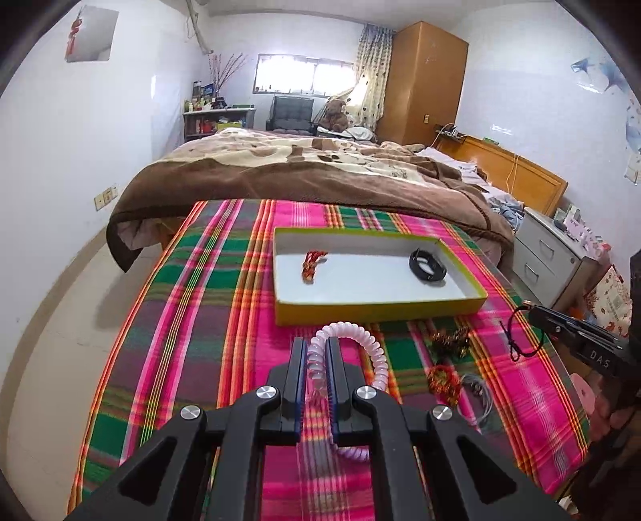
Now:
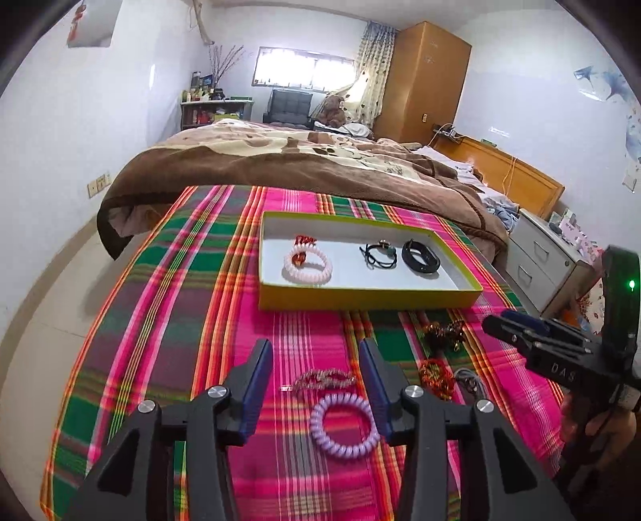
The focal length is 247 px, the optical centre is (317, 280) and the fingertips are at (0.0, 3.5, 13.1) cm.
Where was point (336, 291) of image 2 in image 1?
[348, 305]
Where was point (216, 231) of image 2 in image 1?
[229, 247]
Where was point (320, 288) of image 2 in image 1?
[333, 303]
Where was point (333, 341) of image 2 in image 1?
[346, 353]
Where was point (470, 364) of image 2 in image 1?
[475, 369]
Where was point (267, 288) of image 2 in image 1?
[283, 305]
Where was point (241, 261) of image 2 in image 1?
[256, 278]
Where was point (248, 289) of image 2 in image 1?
[264, 305]
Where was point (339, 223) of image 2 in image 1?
[348, 236]
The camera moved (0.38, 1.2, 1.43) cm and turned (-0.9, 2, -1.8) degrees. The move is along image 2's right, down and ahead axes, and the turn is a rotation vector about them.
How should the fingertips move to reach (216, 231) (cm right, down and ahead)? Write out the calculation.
In image 1: (229, 247)
Lens distortion: too large to triangulate
Depth ≈ 32.0 cm
Right of the camera ≈ -14.1 cm
Down from the camera ≈ -6.8 cm
Offset = (right, down, depth) − fingertips = (-14.1, -6.8, 32.0) − (0.0, 3.5, 13.1) = (-14.1, -10.3, 18.9) cm
Would closing now pinch that exact spot? no
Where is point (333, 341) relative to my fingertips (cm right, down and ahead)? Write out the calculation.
In image 1: (346, 353)
Lens distortion: small
Corrected for the turn = (346, 353) rotated by (0.9, -2, 1.8) degrees = (335, 349)
Disparity in y = 349 − 341 = 8 px, too small to triangulate
Depth ≈ 21.9 cm
Right of the camera ≈ 1.4 cm
Down from the camera ≈ 5.6 cm
Offset = (right, down, depth) − fingertips = (1.4, 5.6, 21.9) − (0.0, 3.5, 13.1) = (1.4, 2.1, 8.8) cm
Would closing now pinch that exact spot? no
